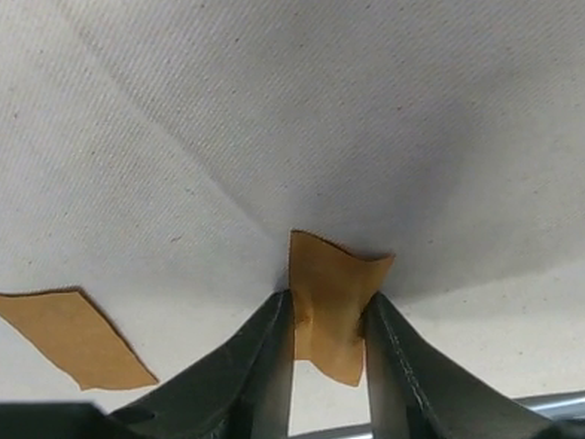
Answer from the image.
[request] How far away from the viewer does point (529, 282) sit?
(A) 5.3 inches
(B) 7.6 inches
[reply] (A)
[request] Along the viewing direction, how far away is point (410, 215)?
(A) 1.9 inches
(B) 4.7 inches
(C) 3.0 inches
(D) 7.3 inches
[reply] (B)
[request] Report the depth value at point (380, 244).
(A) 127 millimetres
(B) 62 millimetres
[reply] (A)
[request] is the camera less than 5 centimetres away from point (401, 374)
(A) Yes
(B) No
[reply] (B)
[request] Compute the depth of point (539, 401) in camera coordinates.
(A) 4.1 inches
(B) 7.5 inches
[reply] (B)
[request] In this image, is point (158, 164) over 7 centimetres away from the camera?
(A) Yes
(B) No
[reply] (A)
